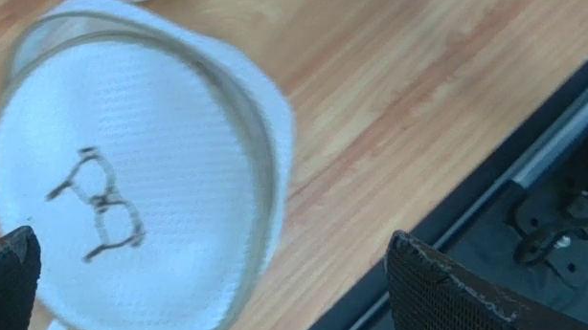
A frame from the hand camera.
Prompt: Any idea how far the black bra icon at (96, 204) is from the surface at (283, 77) in centimeters? No need to be exact. Just the number.
Response: 16

Prompt: How long would a straight line from the surface at (155, 284) to the surface at (38, 217) be in centimeters? No need to be exact. Just the number.
Response: 7

Prompt: Is it the surface at (359, 234) or the black bra icon at (96, 204) that's closer to the camera?
Response: black bra icon at (96, 204)

